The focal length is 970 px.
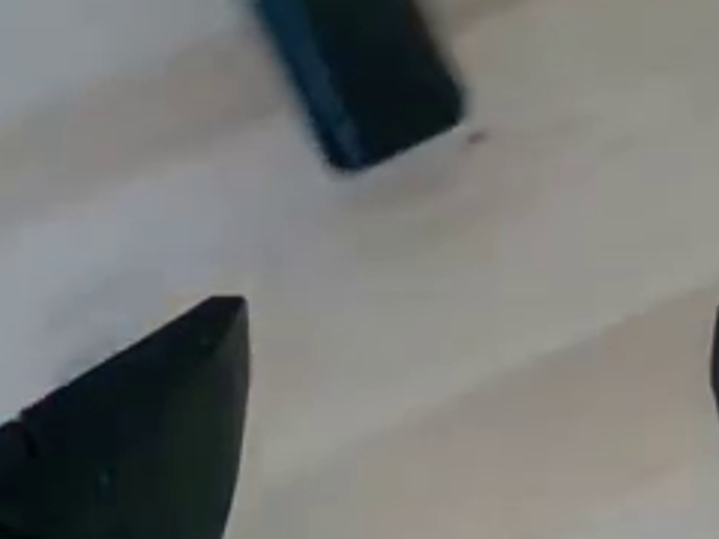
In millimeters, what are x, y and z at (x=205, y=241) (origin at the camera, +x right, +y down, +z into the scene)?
(-42, -8, 269)

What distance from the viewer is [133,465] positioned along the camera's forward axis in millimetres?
74

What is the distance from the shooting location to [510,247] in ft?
0.896

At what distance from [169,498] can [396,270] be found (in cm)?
19.3

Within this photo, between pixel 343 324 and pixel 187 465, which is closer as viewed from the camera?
pixel 187 465

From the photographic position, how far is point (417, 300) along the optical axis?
27.5 cm

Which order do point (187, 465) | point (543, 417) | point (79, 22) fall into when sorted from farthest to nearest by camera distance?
point (543, 417) → point (79, 22) → point (187, 465)

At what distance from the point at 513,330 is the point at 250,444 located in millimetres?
81

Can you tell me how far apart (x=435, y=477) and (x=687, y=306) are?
0.286 ft

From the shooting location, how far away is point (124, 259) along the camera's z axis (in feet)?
0.883

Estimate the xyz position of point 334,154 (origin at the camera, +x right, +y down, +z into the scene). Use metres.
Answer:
(-0.005, -0.022, 0.186)

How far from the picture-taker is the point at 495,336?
0.277 metres

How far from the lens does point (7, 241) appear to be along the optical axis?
0.267 meters

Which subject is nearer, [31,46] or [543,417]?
[31,46]

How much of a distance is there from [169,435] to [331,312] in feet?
0.633

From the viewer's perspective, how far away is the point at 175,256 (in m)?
0.270

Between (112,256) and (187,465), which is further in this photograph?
(112,256)

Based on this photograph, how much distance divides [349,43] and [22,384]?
14.9 cm

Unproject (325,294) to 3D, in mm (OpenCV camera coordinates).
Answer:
(-9, 7, 273)

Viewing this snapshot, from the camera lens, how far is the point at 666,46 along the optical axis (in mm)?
265

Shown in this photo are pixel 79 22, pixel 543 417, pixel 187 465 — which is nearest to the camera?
pixel 187 465

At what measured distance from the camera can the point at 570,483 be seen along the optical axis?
286 millimetres

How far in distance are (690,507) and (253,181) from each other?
0.159 metres
